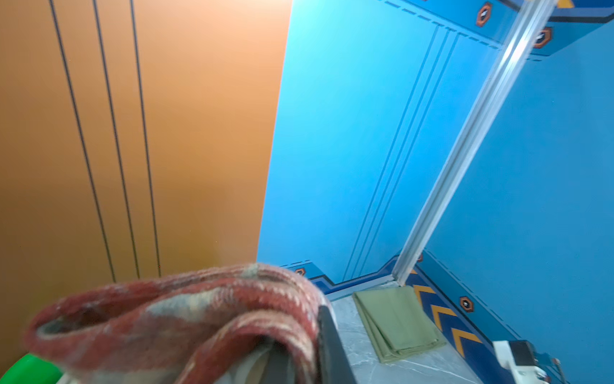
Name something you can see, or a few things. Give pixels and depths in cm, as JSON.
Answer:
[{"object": "olive-green skirt", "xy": [396, 321], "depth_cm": 75.5}]

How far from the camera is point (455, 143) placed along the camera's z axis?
71.6 cm

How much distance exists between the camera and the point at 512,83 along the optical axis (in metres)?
0.613

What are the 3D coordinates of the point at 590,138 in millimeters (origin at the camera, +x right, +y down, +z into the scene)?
(603, -107, 507)

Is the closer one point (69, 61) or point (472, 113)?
point (69, 61)

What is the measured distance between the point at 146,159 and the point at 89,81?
0.377ft

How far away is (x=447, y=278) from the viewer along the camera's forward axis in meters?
0.808

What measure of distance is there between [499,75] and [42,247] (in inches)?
39.91

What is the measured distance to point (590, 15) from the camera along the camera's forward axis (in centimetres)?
48.7

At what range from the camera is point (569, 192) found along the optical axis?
539 mm

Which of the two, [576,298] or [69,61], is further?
[576,298]

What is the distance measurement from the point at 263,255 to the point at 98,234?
32.1 cm

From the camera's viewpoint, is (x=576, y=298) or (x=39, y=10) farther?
(x=576, y=298)

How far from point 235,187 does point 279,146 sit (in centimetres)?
11.4

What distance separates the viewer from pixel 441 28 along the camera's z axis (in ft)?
1.593

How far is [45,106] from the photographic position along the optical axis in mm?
294

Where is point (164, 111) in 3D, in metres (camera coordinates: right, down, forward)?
(-0.210, -0.111, 0.352)

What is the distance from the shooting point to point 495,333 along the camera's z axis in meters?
0.694
